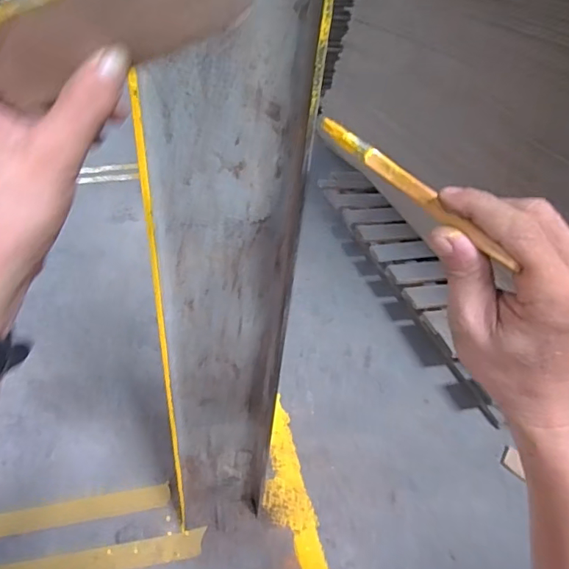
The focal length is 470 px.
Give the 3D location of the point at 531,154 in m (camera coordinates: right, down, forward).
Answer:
(0.608, -0.325, 1.293)

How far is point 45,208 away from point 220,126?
247 mm

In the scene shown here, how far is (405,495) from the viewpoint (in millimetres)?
1004

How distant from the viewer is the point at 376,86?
1.85 meters

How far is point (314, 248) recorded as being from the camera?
163.4cm

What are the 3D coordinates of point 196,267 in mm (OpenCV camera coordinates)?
(-102, -19, 518)

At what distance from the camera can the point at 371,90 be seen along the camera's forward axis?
187.2 centimetres

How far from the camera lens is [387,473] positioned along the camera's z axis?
1.03 meters

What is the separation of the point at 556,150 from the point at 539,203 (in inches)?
43.14

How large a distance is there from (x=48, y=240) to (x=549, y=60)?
1338mm

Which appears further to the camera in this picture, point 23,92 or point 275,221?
point 275,221

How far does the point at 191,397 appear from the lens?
674 millimetres

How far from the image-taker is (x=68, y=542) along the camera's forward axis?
84.1 centimetres

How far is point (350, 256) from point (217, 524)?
1.00 m

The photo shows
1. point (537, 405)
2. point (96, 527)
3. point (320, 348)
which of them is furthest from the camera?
point (320, 348)

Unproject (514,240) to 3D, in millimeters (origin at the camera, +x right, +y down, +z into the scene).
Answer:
(113, -22, 257)

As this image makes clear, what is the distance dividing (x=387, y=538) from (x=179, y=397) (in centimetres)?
55.3

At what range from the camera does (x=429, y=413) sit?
1.14m

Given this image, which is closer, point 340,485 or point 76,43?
point 76,43

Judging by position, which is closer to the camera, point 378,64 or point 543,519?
point 543,519

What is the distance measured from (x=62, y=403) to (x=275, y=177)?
0.89 m

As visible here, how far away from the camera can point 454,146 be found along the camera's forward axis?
1.57m

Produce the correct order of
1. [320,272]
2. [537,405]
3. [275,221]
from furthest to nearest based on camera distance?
[320,272], [275,221], [537,405]
